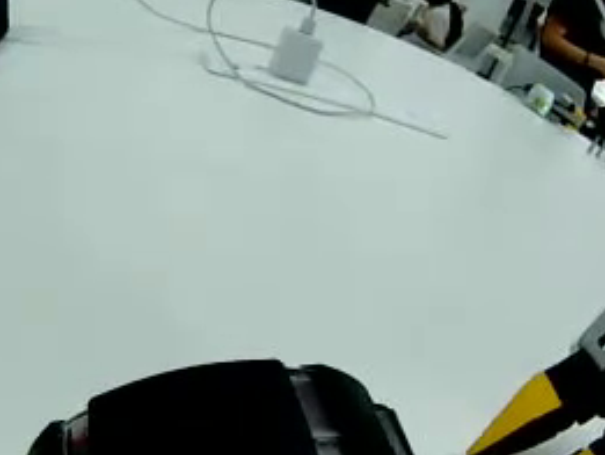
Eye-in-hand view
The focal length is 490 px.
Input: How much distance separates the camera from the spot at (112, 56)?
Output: roughly 403 mm
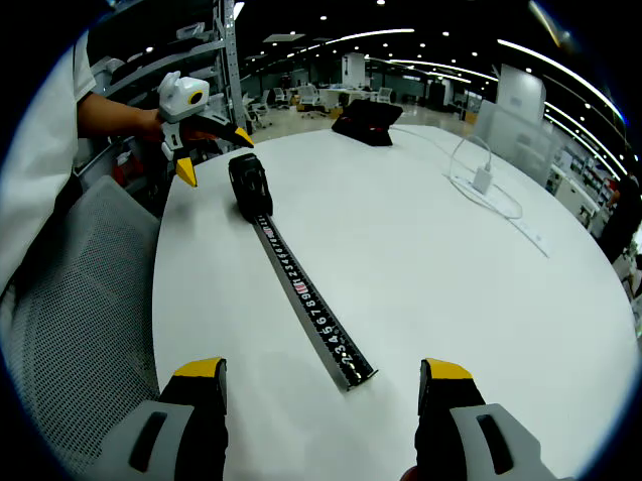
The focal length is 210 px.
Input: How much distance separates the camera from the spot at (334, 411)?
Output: roughly 125 mm
